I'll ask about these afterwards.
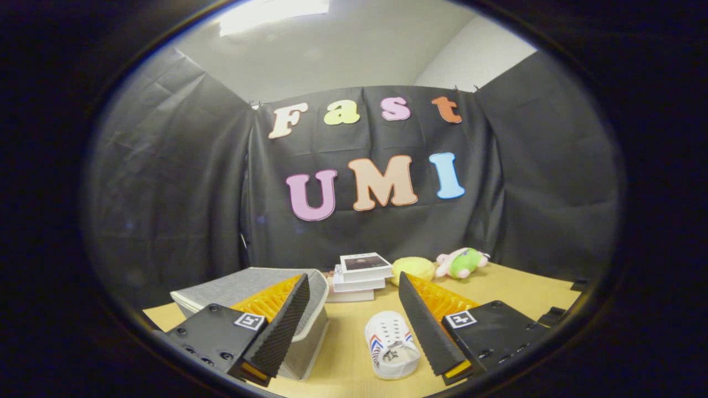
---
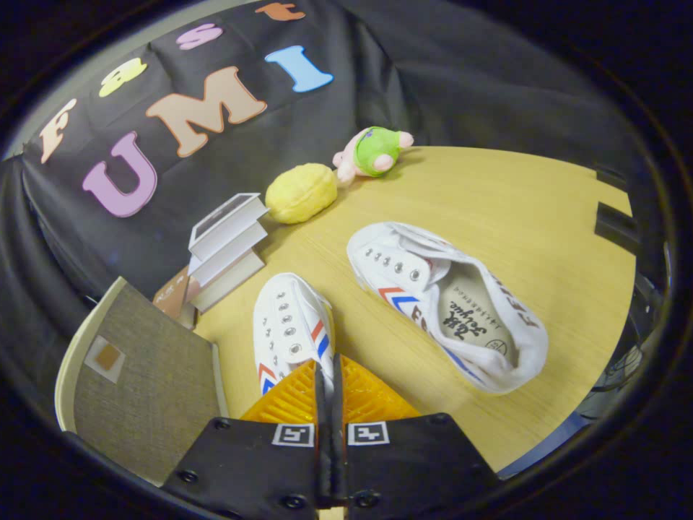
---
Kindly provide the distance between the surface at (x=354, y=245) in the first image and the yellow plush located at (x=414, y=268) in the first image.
approx. 18.5in
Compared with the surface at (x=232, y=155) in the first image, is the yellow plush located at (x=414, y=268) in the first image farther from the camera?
no
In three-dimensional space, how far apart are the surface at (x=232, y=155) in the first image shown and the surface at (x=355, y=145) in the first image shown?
approx. 31.6in
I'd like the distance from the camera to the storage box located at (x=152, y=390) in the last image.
approx. 4.8in
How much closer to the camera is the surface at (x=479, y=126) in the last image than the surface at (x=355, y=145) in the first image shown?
12.7in
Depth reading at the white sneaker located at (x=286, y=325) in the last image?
approx. 6.4in
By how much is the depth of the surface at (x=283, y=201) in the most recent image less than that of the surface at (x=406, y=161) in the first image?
22.4in
